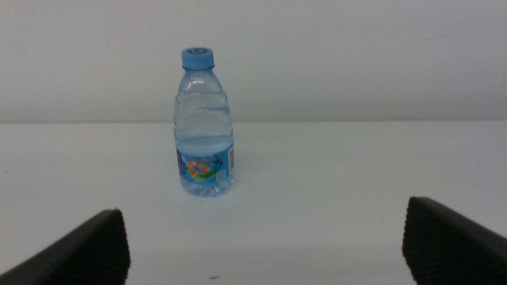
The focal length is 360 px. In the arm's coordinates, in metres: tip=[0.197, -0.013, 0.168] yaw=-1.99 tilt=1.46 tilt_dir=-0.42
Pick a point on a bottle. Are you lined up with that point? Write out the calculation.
Bottle: pixel (203, 123)
Where the gripper would land if lowered straight down: below the picture
Offset right in the picture ≈ -0.056 m
Offset up in the picture ≈ 0.243 m
Picture right, in the arm's axes = (cos(yaw), sin(yaw)) = (cos(-1.99), sin(-1.99)) = (-0.407, -0.913)
Picture up, in the arm's axes = (-sin(yaw), cos(yaw)) = (0.913, -0.407)
Move = offset right × picture right + offset up × picture up = -0.056 × (-0.407, -0.913) + 0.243 × (0.913, -0.407) = (0.245, -0.048) m
Target = tip + move = (0.197, -0.013) + (0.245, -0.048) = (0.442, -0.061) m
Length of the move = √(0.245² + (-0.048)²) = 0.250 m
Lined up (within 0.02 m)? 0.250 ≥ 0.02, so no
